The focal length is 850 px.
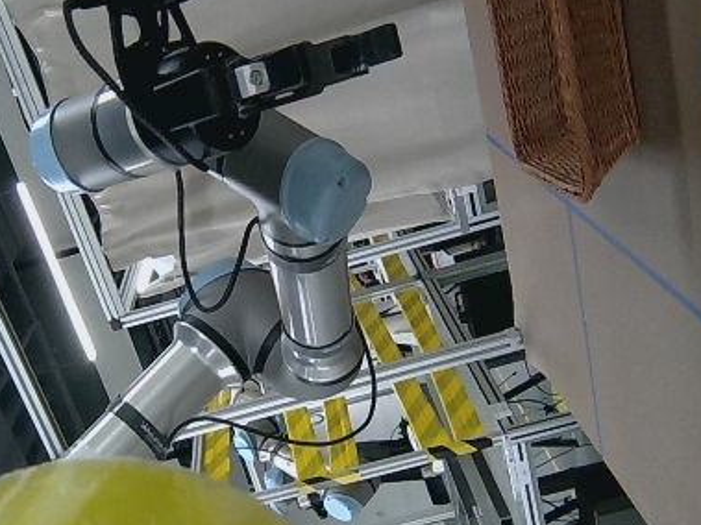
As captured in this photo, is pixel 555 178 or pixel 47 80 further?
pixel 47 80

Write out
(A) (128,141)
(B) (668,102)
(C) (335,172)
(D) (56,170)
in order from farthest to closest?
(B) (668,102) → (C) (335,172) → (D) (56,170) → (A) (128,141)

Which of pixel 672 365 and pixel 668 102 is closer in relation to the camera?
pixel 668 102

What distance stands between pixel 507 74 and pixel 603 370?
0.406 m

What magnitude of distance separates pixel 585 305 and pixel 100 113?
735 mm

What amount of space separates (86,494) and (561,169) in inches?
33.78

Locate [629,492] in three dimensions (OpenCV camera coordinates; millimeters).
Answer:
(372, 309, 1156)

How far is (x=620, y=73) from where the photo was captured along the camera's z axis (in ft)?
2.680

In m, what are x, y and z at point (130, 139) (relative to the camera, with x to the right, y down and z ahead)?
(-0.162, -0.090, 0.624)

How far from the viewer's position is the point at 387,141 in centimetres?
202.9

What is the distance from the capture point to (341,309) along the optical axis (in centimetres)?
86.1

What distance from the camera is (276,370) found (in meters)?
0.958

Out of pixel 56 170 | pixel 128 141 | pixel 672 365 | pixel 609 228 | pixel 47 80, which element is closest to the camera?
pixel 128 141

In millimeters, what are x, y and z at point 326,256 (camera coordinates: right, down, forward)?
(-23, -6, 801)

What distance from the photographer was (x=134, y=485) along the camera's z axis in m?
0.116

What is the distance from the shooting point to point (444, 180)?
6.789ft

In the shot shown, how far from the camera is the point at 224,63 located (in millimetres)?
570

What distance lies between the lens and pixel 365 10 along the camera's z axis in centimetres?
193.0

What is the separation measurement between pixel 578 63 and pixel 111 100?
0.418m

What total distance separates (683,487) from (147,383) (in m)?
0.612

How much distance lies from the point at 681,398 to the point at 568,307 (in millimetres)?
342

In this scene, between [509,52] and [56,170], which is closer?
[56,170]

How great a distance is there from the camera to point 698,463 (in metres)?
0.889
